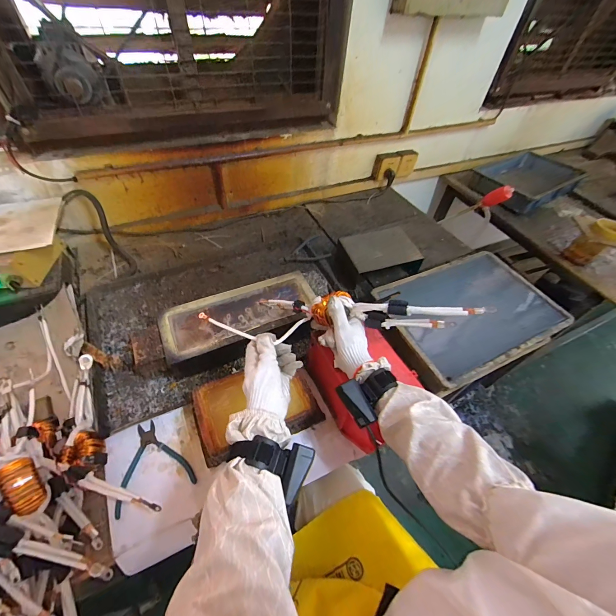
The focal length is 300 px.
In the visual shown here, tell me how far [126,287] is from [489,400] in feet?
5.862

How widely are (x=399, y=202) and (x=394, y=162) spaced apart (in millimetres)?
153

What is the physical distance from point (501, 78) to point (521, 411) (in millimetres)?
1570

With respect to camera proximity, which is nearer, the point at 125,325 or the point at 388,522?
the point at 388,522

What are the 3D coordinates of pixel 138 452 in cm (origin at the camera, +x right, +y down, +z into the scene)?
(-30.8, 26.3, 54.0)

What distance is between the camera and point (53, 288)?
2.387 ft

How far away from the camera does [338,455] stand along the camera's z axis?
0.562 meters

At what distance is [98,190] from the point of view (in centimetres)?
81.8

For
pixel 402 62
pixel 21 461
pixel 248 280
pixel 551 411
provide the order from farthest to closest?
pixel 551 411 > pixel 402 62 > pixel 248 280 > pixel 21 461

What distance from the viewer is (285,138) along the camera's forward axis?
951mm

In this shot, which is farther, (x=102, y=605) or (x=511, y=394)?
(x=511, y=394)

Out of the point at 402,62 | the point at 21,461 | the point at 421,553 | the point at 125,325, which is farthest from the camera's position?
the point at 402,62

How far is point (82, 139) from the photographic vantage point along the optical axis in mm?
729

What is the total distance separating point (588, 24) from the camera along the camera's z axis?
1.204 meters

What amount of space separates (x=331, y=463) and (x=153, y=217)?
88.3 centimetres

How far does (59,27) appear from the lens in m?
0.680

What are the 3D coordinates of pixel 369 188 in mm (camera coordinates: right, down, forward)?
(255, -495, 1229)

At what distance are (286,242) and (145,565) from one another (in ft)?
2.647

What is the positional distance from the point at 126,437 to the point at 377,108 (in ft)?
3.892

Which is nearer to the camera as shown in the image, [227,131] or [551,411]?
[227,131]

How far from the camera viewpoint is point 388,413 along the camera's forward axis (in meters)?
0.431

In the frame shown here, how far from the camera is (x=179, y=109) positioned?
78.2 cm

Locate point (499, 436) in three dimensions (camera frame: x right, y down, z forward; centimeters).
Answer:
(98.9, 66.0, 152.9)
